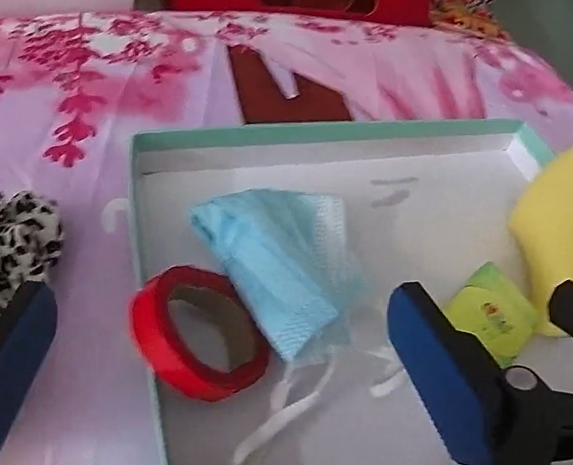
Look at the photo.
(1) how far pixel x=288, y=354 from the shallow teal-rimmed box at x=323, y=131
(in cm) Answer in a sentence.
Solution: The distance separating pixel x=288, y=354 and the shallow teal-rimmed box at x=323, y=131 is roughly 14.4 cm.
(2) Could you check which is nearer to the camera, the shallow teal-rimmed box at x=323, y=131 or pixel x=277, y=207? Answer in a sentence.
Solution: Comparing how far the shallow teal-rimmed box at x=323, y=131 and pixel x=277, y=207 are from the camera, the nearer is pixel x=277, y=207.
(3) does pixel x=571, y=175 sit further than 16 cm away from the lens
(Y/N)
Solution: Y
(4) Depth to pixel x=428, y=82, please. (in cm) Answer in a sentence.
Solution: Pixel x=428, y=82 appears at a camera distance of 35.9 cm.
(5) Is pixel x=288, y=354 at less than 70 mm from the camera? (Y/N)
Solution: N
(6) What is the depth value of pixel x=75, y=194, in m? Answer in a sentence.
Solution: From the viewpoint of this photo, pixel x=75, y=194 is 0.216 m away.
